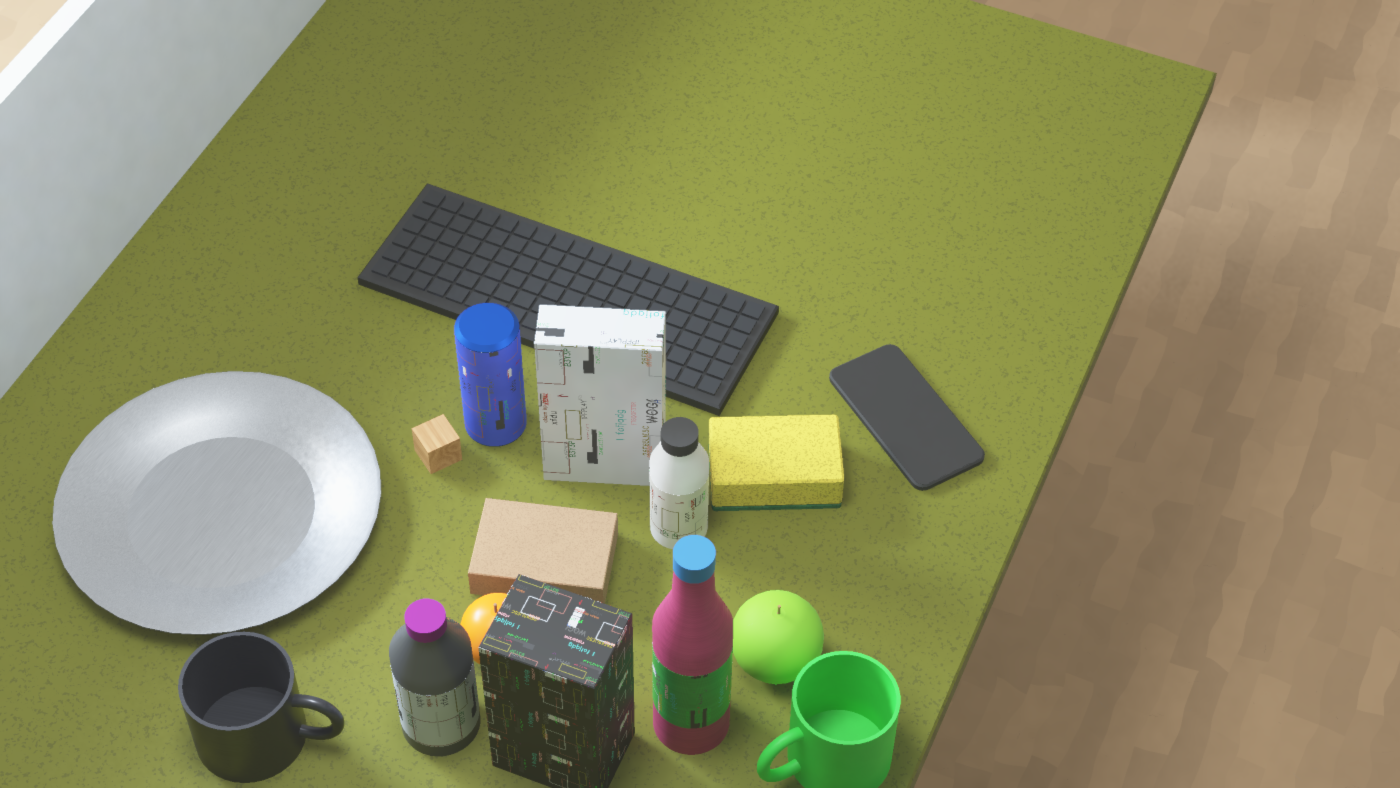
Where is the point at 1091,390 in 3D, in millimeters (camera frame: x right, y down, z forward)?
(482, -4, 2777)

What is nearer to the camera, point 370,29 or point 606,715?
point 606,715

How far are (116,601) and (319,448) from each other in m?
0.22

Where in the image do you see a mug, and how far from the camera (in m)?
(842, 713), 1.765 m

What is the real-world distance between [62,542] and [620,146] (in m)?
0.65

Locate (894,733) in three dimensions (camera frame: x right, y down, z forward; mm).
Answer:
(146, 255, 1692)

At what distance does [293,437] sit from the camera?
192.3 cm

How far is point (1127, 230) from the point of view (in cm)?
209.7

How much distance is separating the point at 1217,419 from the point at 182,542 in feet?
4.55

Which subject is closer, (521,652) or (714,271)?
(521,652)

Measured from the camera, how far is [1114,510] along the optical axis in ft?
8.74

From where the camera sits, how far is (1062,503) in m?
2.67

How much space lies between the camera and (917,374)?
197.5 cm

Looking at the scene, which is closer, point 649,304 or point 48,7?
point 649,304

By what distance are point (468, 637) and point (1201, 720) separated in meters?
1.10

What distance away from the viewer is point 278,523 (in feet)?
6.14

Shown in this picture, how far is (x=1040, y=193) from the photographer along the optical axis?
6.974ft

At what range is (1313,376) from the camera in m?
2.79
